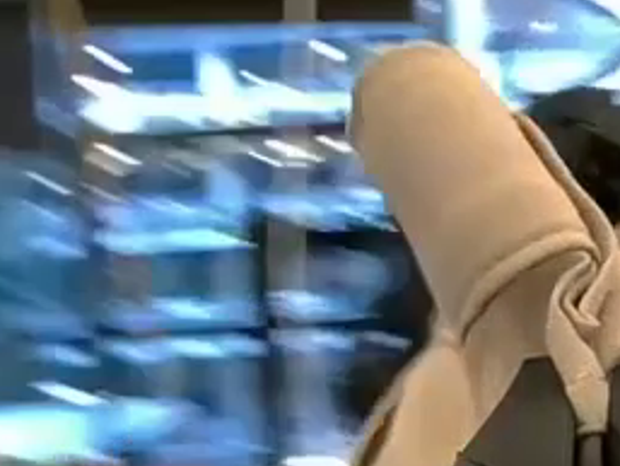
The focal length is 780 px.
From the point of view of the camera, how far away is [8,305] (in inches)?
136.92

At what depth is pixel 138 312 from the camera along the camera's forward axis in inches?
132.76

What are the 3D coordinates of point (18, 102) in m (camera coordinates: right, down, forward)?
(-1.117, -0.510, 3.437)

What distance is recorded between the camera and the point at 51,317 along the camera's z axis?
344.4 cm

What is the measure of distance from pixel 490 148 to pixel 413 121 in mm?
16

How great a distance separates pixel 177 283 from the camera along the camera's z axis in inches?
131.52

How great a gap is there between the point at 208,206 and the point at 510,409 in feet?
10.670

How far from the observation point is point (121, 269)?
11.122 ft

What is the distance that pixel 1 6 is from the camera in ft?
11.134

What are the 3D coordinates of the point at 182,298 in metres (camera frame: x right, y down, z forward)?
(-0.491, 0.267, 3.332)

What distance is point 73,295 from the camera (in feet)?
11.253

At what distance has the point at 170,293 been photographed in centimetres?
334.6

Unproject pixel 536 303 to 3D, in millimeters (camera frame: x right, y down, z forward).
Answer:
(33, 10, 112)

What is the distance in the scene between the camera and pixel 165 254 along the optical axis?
3.352 m
